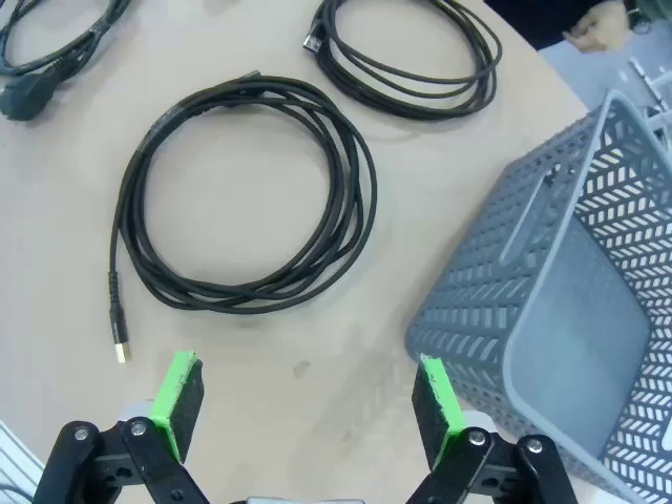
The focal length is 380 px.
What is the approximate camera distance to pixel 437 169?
0.287 metres

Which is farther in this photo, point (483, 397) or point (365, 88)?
point (365, 88)

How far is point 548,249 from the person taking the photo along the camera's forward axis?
6.17 inches

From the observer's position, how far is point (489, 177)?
300 mm

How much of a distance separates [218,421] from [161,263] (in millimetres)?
110

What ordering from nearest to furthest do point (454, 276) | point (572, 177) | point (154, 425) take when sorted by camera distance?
point (154, 425) → point (572, 177) → point (454, 276)

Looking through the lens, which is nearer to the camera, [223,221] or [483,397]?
[483,397]

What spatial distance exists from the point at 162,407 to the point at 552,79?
17.72 inches

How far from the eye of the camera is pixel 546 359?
291 millimetres

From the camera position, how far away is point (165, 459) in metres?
0.079

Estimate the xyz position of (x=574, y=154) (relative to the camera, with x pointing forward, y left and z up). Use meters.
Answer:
(0.190, -0.142, 0.064)

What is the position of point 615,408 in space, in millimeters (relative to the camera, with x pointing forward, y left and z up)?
(311, -302, -159)

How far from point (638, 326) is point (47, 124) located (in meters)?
0.600

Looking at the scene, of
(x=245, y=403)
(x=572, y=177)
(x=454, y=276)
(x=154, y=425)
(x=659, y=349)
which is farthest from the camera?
(x=659, y=349)

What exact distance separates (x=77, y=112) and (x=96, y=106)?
1.6cm

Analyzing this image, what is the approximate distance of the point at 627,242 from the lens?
0.288m

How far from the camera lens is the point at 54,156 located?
21.8 cm

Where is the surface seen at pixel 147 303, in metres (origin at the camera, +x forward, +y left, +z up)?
(0.227, 0.123, -0.028)

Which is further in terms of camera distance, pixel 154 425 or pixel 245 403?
pixel 245 403

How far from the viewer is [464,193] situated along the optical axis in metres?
0.291

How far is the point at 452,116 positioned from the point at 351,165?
101mm

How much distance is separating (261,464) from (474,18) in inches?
16.41

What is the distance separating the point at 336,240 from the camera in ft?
0.829
